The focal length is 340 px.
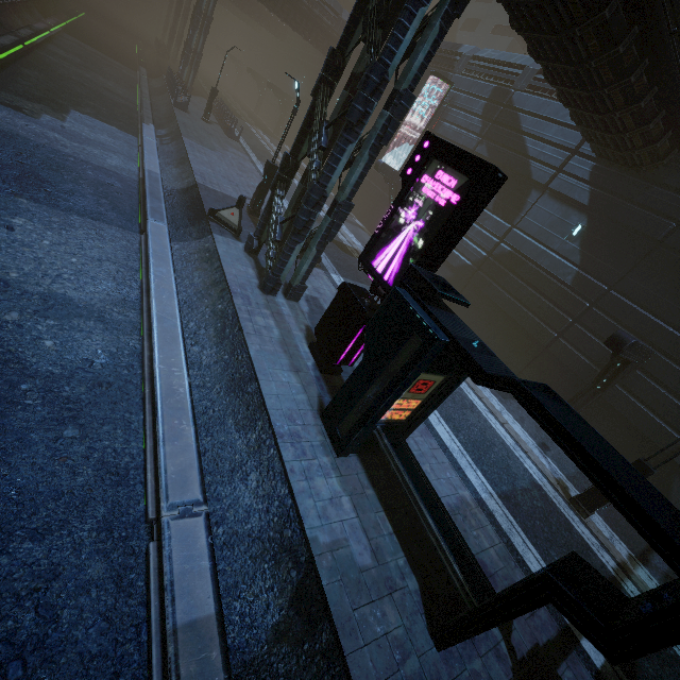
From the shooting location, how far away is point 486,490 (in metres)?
9.11

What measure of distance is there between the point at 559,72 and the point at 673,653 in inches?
660

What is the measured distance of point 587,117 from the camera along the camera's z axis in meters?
13.0

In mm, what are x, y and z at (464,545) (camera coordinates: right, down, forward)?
(2220, 3656, 6047)

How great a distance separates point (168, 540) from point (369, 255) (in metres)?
7.06

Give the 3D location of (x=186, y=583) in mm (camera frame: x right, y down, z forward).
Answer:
(-2055, 3264, 4551)

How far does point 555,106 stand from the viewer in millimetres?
17953

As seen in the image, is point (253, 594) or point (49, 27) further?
point (49, 27)

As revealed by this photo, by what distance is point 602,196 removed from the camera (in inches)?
617

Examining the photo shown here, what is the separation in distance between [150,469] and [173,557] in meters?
1.76

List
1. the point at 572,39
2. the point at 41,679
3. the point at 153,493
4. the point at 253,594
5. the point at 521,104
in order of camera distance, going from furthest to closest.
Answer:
1. the point at 521,104
2. the point at 572,39
3. the point at 153,493
4. the point at 253,594
5. the point at 41,679

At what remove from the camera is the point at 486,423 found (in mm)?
12234

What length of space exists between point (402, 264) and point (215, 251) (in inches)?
279

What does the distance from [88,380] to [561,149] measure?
73.6ft

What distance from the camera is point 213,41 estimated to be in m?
74.8

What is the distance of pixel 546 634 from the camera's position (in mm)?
6547

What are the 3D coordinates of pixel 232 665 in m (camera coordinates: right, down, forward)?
(-1.48, 4.47, 4.66)

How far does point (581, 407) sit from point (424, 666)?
45.1 ft

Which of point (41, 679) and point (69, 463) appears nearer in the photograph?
point (41, 679)

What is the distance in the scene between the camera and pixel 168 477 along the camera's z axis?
5465 millimetres

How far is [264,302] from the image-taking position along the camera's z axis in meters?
10.5

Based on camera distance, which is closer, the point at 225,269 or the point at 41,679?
the point at 41,679

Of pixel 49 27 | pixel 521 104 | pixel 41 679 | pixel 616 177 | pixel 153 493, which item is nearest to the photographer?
pixel 41 679
